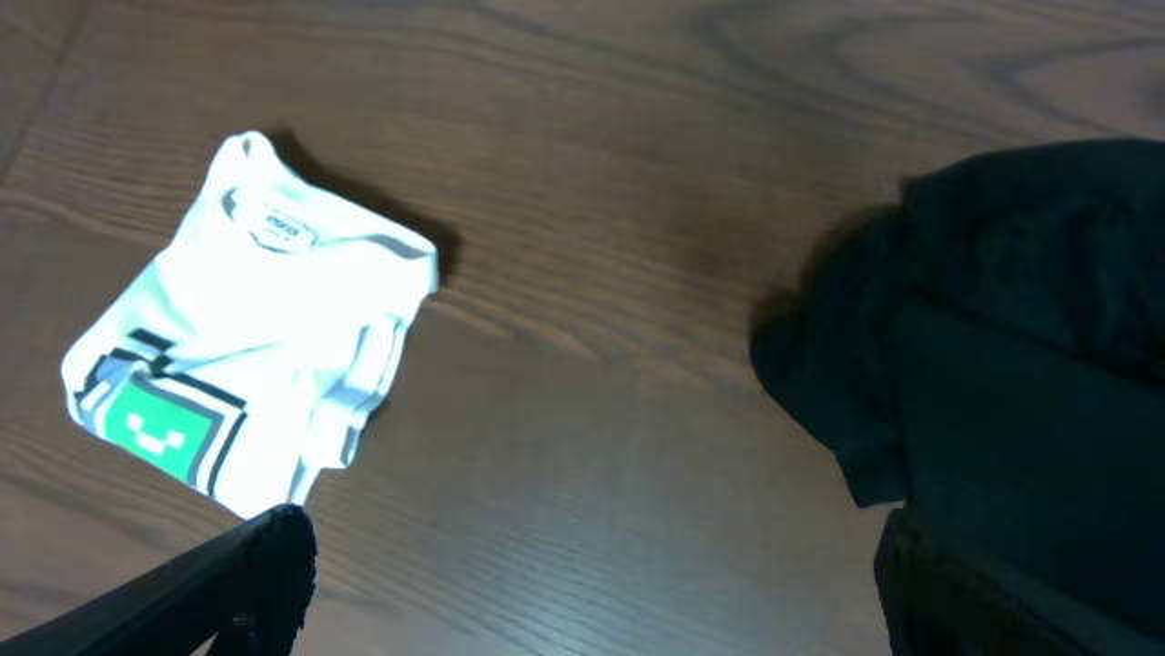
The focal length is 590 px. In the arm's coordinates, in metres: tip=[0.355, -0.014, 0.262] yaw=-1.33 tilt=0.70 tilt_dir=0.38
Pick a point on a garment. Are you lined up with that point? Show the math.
Garment: at (228, 372)
Where the gripper would land, going straight down: (636, 488)
Error right in the image ≈ -0.250 m
Error up in the image ≈ 0.068 m
Image right, in the arm's axes = (cos(yaw), sin(yaw)) = (cos(-1.33), sin(-1.33)) = (0.238, -0.971)
Image up, in the arm's axes = (-sin(yaw), cos(yaw)) = (0.971, 0.238)
Move = error right · image right + error up · image up = -0.250 · (0.238, -0.971) + 0.068 · (0.971, 0.238) = (0.007, 0.259) m
Goal = tip + move = (0.355, -0.014) + (0.007, 0.259) = (0.362, 0.245) m
Length of the move = √(0.007² + 0.259²) = 0.259 m
Lined up (within 0.02 m)? 0.259 ≥ 0.02, so no
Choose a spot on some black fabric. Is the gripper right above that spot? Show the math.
Black fabric: at (965, 361)
Where the gripper would land, going straight down: (636, 488)
Error right in the image ≈ 0.191 m
Error up in the image ≈ 0.072 m
Image right, in the arm's axes = (cos(yaw), sin(yaw)) = (cos(-1.33), sin(-1.33)) = (0.238, -0.971)
Image up, in the arm's axes = (-sin(yaw), cos(yaw)) = (0.971, 0.238)
Move = error right · image right + error up · image up = 0.191 · (0.238, -0.971) + 0.072 · (0.971, 0.238) = (0.115, -0.168) m
Goal = tip + move = (0.355, -0.014) + (0.115, -0.168) = (0.470, -0.182) m
Length of the move = √(0.115² + (-0.168)²) = 0.204 m
Lined up (within 0.02 m)? 0.204 ≥ 0.02, so no
